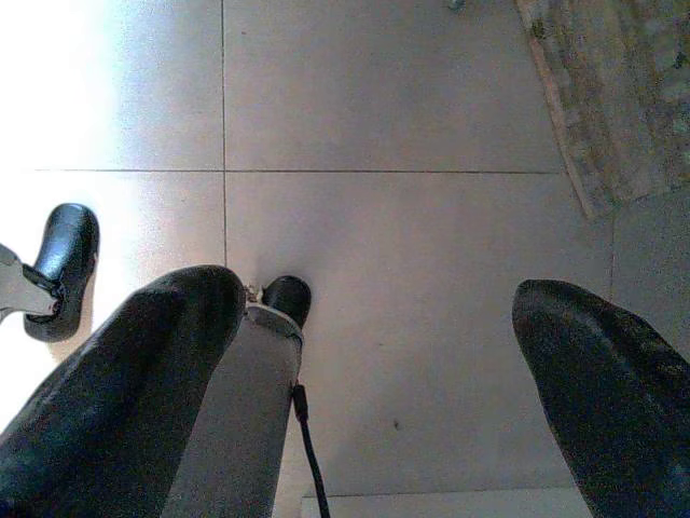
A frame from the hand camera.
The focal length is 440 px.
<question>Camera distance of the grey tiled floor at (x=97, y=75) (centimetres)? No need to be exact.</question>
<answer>58 cm.</answer>
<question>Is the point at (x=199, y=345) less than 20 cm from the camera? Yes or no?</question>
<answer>Yes.</answer>
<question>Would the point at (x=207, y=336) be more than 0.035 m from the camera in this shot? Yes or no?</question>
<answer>Yes.</answer>
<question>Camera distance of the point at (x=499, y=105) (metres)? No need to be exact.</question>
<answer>0.61 m.</answer>
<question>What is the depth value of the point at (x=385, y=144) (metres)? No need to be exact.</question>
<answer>0.61 m.</answer>
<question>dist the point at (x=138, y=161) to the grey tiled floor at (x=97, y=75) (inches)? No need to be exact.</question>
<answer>5 in.</answer>
